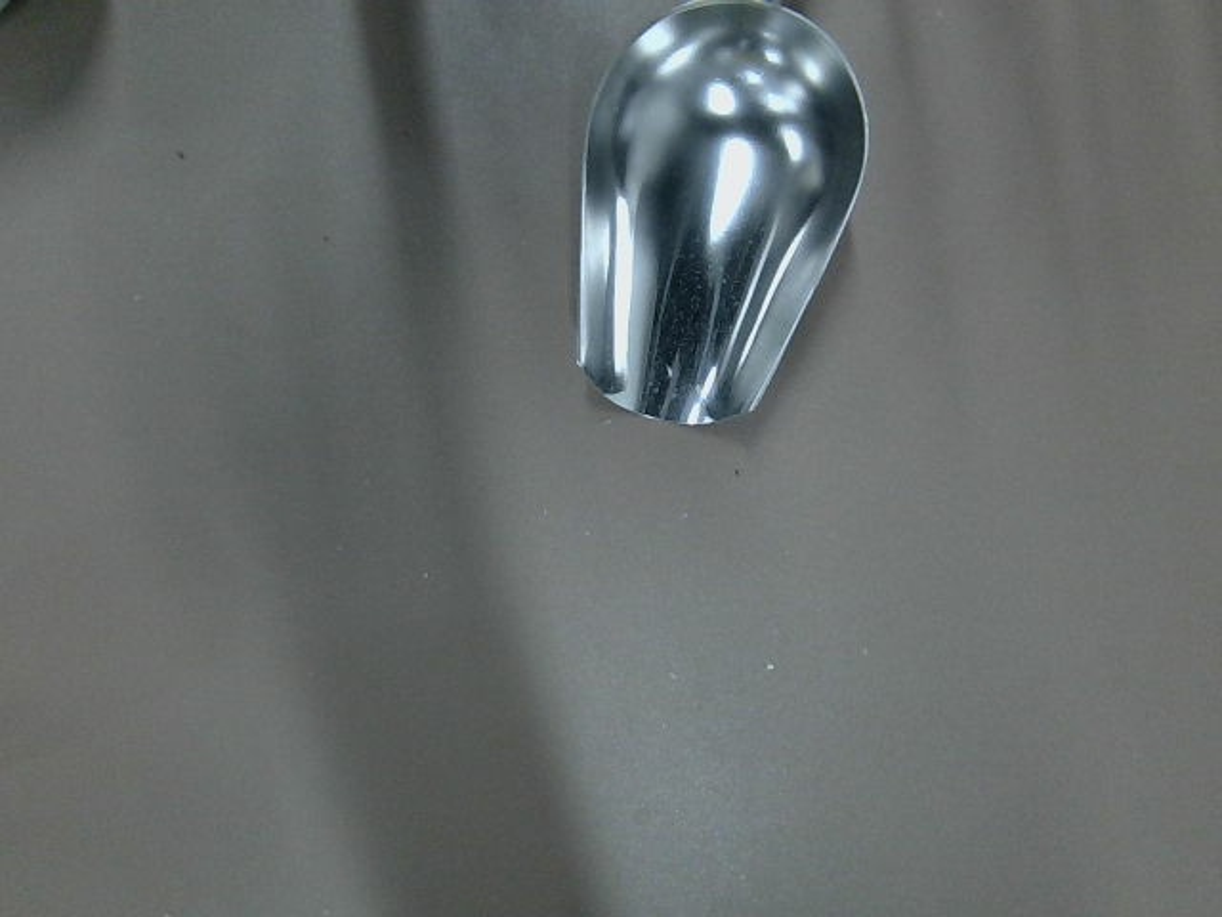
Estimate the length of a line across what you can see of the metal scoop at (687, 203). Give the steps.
True size: about 9.4 cm
Edge pixels: (586, 178), (837, 241)
Apparent size = sqrt((837 - 586)^2 + (241 - 178)^2) = 259 px
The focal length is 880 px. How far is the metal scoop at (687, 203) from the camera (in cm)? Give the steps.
Distance = focal length * true size / apparent size = 880 * 9.4 / 259 = 31.9 cm
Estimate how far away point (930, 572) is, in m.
0.352
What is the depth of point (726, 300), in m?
0.325
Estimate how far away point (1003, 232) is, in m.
0.344
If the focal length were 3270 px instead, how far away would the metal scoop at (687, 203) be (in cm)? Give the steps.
Distance = focal length * true size / apparent size = 3270 * 9.4 / 259 = 118.7 cm
